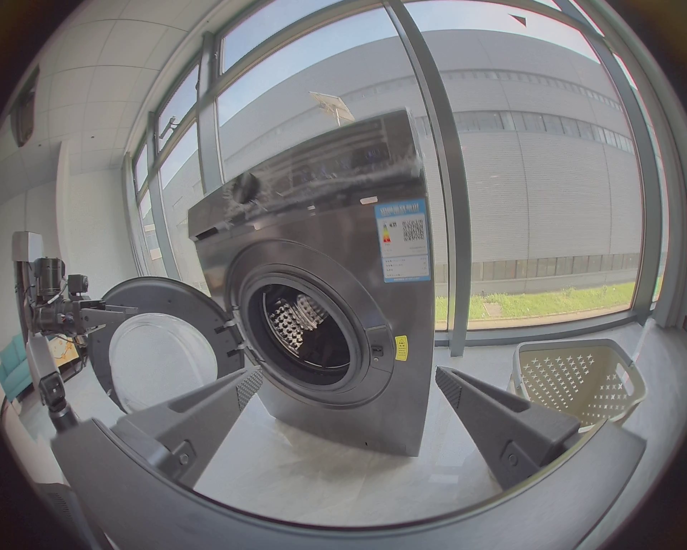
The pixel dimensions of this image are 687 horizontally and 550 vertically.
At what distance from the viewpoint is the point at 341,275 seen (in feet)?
0.954

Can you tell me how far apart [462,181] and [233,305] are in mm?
850

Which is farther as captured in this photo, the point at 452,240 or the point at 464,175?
the point at 452,240

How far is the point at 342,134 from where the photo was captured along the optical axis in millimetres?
219

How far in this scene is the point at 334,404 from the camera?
42.7cm

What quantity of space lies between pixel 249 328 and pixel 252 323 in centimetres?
1.5

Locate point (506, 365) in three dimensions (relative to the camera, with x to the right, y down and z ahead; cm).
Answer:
(74.2, 41.8, 62.6)

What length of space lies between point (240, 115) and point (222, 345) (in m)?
1.458

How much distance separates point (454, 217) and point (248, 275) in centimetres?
71.0

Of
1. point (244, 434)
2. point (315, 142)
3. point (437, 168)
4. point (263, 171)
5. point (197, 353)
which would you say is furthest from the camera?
point (437, 168)

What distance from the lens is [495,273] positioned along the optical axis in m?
0.713

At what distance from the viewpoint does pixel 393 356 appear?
12.01 inches

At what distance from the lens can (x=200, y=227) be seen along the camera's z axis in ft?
1.248

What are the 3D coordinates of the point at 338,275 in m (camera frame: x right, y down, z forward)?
(-0.009, 0.002, 0.294)

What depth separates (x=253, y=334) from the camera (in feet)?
1.483

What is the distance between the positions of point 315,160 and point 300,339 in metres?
0.480

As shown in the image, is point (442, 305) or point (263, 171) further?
point (442, 305)

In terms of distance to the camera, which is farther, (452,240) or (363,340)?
(452,240)

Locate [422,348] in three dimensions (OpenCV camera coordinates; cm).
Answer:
(12.8, 12.1, 27.9)

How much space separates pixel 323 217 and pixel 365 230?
0.064 meters

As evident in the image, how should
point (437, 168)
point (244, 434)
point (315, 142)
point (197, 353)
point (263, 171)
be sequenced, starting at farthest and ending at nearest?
1. point (437, 168)
2. point (244, 434)
3. point (197, 353)
4. point (263, 171)
5. point (315, 142)

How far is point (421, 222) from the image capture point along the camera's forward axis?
22.2cm

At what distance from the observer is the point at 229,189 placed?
0.321 metres
